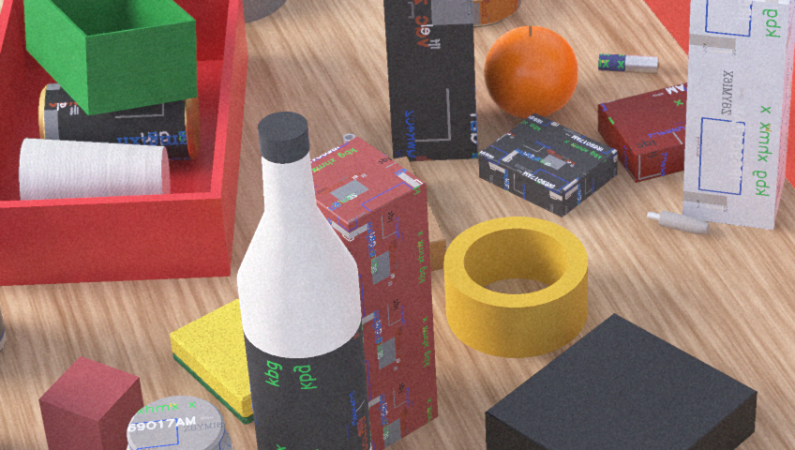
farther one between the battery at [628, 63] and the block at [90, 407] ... battery
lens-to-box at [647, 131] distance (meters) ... 1.77
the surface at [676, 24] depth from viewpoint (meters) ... 2.21
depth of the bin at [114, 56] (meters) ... 1.71
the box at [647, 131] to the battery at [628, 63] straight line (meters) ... 0.12
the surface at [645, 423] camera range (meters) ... 1.49
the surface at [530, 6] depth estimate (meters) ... 1.97
